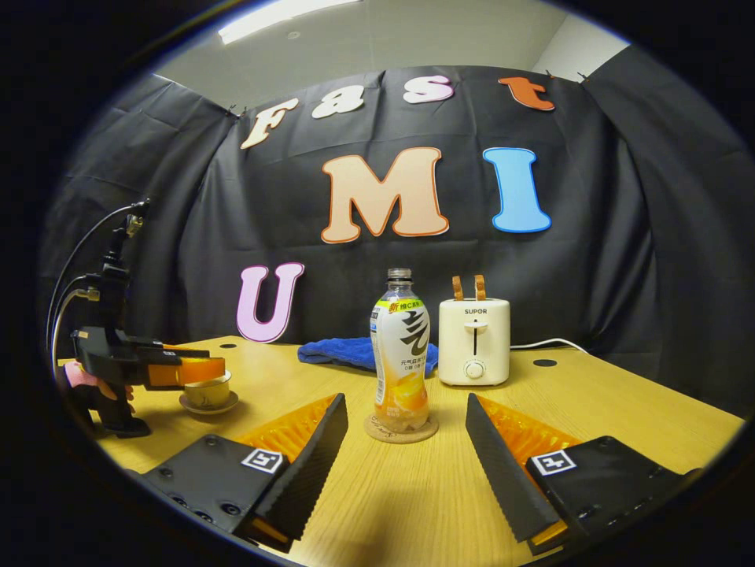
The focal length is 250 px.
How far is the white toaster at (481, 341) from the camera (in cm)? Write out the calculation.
Actual span: about 12.6 cm
Opposite edges: (438, 341), (510, 341)
Span in pixels = 510 - 438 = 72 px
Depth = focal length * actual span / span in pixels = 250 * 12.6 / 72 = 43.8 cm
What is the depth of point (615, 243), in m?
0.542
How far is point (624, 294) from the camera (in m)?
0.537
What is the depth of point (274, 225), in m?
0.811
